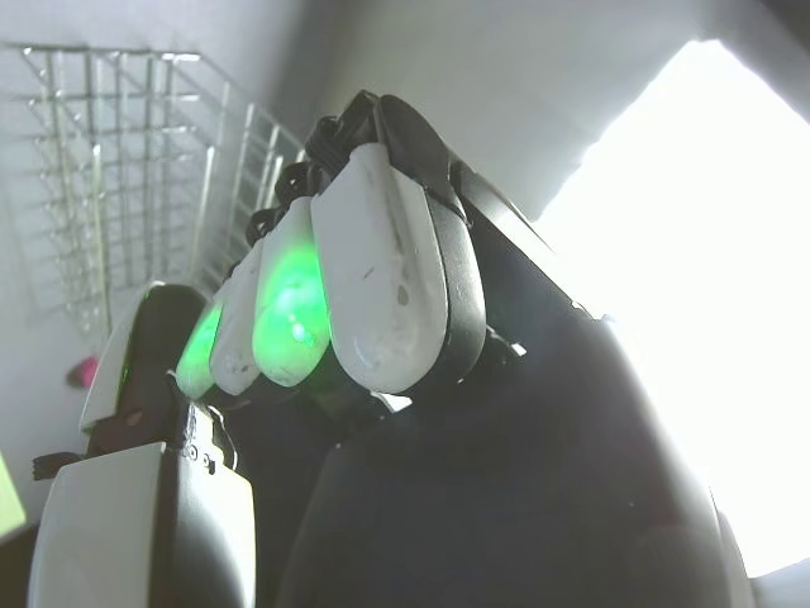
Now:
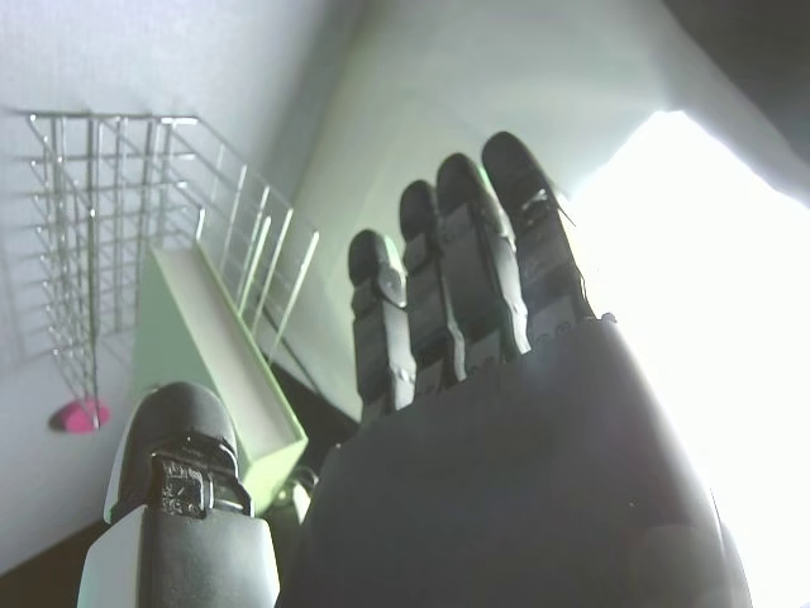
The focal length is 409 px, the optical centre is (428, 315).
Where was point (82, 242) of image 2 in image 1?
[89, 188]
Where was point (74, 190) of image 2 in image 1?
[76, 131]
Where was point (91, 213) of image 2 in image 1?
[96, 155]
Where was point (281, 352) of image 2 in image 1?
hidden
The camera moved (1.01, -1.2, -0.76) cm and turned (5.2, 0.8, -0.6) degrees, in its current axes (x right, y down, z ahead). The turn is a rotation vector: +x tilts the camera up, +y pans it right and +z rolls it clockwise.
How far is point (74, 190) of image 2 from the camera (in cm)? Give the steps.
Match in image 1: (76, 131)
Lens distortion: small
Without the rotation = (76, 131) rotated by (-5.2, -0.8, 0.6) degrees = (81, 169)
Parallax in y = 169 - 190 = -21 px
Pixels from centre = 169 - 315 = -146 px
Depth = (focal length * move down - pixels from centre * move ahead) / parallax = (409 * (-1.2) - (-146) * (-0.76)) / (-21) = (-490.8 - 110.96) / (-21) = -601.76 / (-21) = 28.7 cm
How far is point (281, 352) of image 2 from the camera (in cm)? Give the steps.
Match in image 1: hidden, so can't triangulate
Estimated depth: about 65.2 cm
